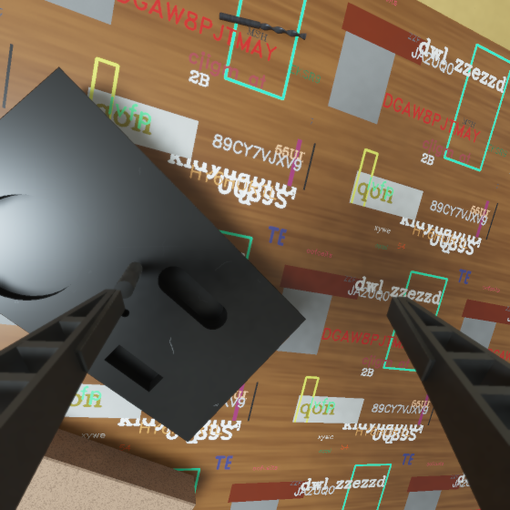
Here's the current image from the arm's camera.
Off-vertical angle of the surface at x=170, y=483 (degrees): 0
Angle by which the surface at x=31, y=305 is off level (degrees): 2
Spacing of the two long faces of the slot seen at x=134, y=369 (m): 0.011
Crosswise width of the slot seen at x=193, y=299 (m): 0.016
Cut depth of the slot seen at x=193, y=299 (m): 0.015
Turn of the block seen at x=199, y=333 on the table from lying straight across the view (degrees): 47
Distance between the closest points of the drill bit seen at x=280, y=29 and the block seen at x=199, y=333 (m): 0.087
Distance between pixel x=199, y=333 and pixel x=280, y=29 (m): 0.189
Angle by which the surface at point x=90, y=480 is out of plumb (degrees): 90
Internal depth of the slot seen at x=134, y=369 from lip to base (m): 0.010
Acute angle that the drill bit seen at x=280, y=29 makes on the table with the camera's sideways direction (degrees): 4
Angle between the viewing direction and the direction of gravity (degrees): 18
